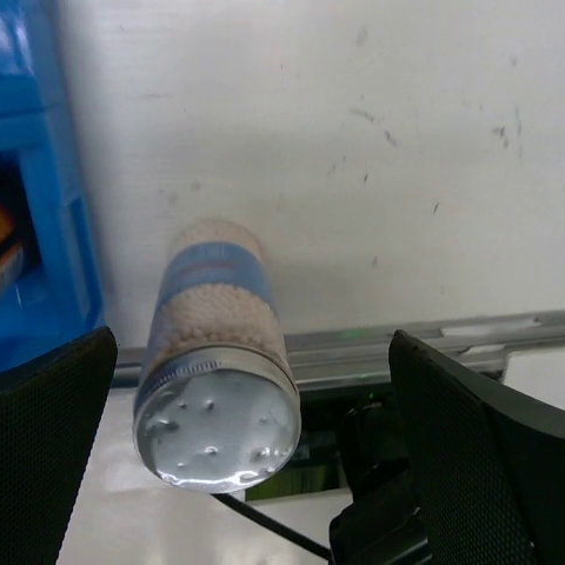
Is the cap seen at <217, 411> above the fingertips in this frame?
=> no
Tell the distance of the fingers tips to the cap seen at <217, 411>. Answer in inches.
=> 1.0 in
